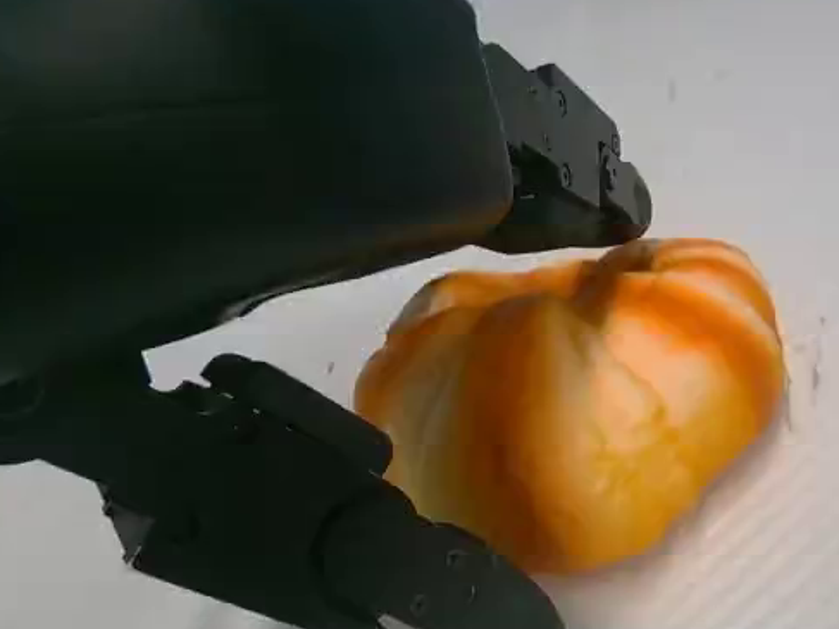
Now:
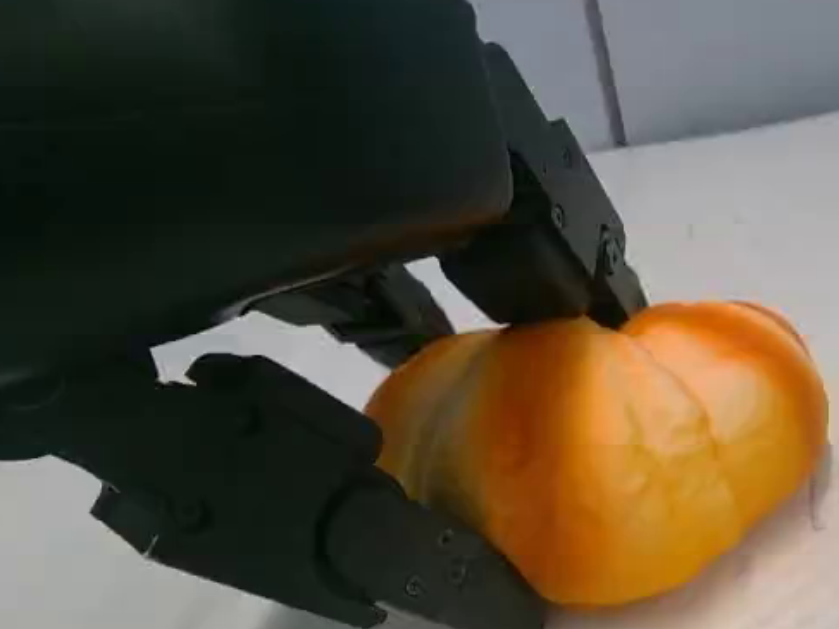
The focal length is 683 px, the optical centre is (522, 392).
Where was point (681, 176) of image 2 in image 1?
[651, 42]
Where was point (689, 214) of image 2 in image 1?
[661, 93]
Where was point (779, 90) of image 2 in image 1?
out of view
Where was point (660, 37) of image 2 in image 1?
out of view
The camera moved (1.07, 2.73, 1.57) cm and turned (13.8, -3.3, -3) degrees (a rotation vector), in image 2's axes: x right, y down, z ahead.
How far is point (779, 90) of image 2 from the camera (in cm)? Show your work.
Match in image 1: out of view, so can't triangulate
Depth ≈ 40.4 cm
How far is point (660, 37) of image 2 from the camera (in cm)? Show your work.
Match in image 1: out of view, so can't triangulate
Depth ≈ 40.0 cm
